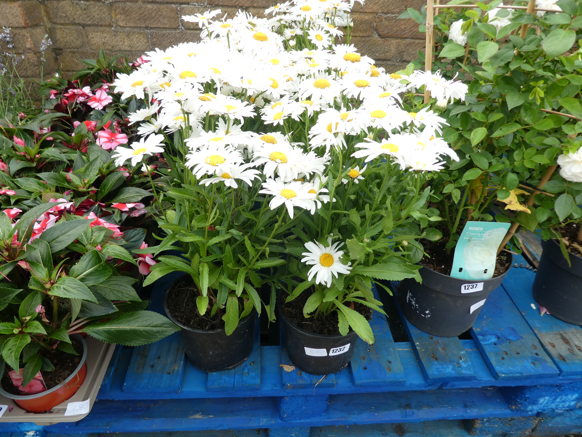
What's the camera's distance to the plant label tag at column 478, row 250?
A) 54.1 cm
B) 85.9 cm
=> B) 85.9 cm
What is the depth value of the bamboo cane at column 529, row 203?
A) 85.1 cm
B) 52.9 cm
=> A) 85.1 cm
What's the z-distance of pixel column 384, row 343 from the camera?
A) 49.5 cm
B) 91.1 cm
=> B) 91.1 cm
